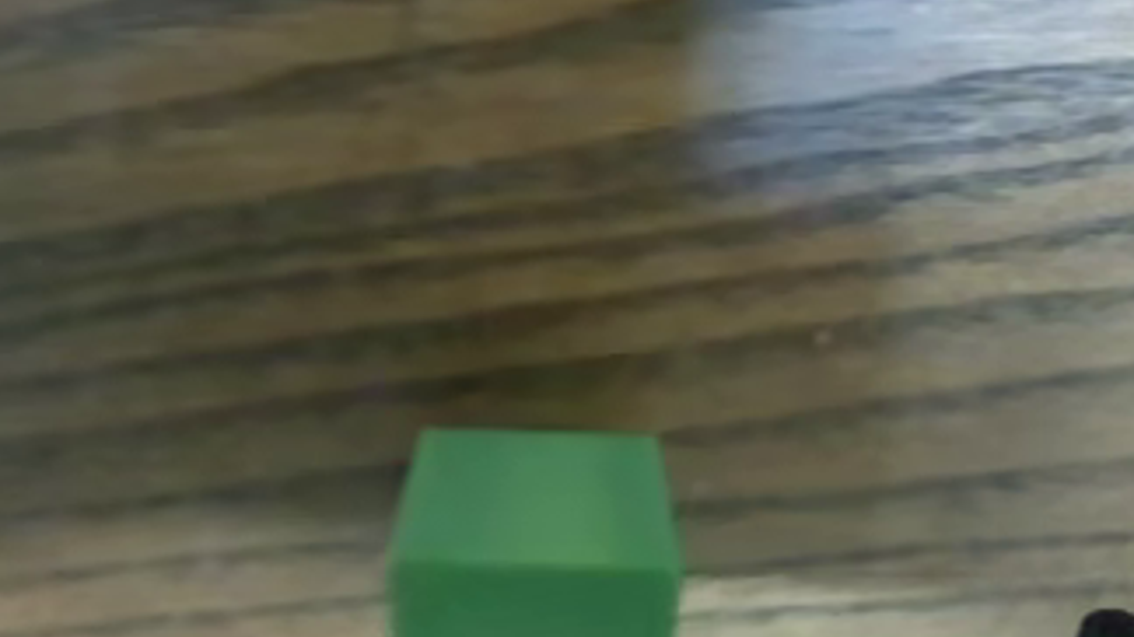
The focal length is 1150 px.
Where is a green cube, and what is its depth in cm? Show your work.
Position in the image: (537, 617)
Opposite edges: (389, 606), (675, 618)
Size in pixels = sqrt((675 - 389)^2 + (618 - 606)^2) = 286 px
Physical size: about 2.5 cm
Depth = focal length * physical size / size in pixels = 1150 * 2.5 / 286 = 10.1 cm
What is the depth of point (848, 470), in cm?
12.3
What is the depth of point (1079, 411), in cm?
12.0
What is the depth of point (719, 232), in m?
0.115
